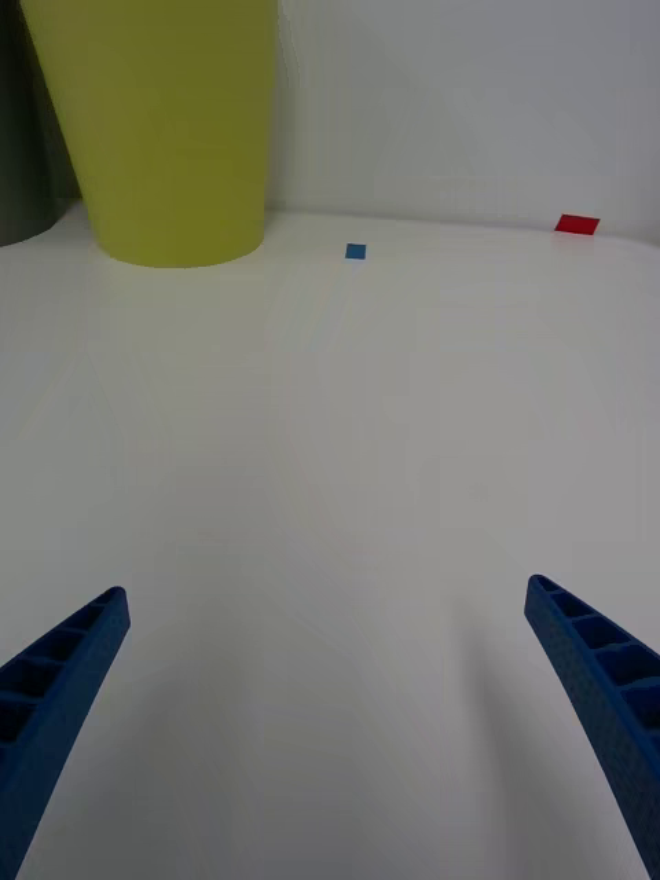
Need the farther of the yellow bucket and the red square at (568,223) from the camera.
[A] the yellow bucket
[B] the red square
[B]
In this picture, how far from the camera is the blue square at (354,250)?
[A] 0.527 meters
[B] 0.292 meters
[A]
